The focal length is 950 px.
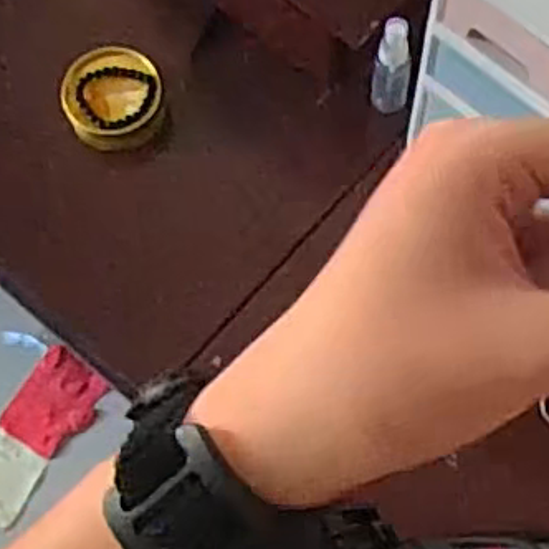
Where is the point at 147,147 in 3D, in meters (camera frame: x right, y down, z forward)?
(-0.107, -0.108, 0.822)

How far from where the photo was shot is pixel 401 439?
0.216 m

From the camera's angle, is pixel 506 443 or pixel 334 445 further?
pixel 506 443

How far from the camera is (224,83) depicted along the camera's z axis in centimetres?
84.6

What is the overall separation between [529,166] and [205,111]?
65.0cm

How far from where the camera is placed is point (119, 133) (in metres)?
0.810

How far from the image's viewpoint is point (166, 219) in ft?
2.669

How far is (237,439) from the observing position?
22.5 cm

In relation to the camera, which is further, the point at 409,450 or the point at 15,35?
the point at 15,35

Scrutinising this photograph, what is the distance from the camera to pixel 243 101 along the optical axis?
84.3 cm

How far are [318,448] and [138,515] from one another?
0.159ft

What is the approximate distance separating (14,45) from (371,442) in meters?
0.745

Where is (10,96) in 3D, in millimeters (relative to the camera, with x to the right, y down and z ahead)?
(-232, -157, 860)

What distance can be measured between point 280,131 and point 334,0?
120 mm

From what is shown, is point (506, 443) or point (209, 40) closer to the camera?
point (506, 443)

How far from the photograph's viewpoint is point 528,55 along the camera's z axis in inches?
22.86

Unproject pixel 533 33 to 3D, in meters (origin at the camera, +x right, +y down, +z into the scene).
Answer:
(0.153, -0.142, 0.555)

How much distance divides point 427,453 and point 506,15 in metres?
0.411

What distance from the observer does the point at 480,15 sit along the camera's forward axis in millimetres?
588

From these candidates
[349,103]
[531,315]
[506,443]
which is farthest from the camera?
[349,103]

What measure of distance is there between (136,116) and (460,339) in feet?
2.081

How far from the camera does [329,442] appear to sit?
217mm

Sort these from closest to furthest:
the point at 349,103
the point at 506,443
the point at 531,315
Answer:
the point at 531,315, the point at 506,443, the point at 349,103
